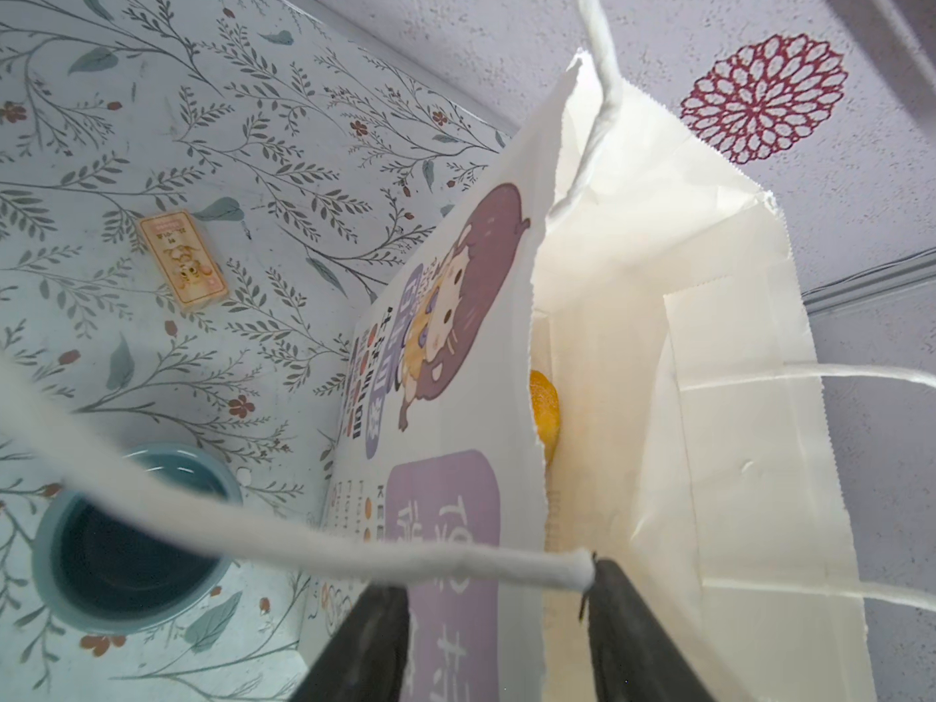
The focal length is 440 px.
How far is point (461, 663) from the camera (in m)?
0.088
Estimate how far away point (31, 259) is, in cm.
26.0
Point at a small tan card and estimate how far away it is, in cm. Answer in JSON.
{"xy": [183, 260], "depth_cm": 29.0}
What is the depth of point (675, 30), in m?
0.441
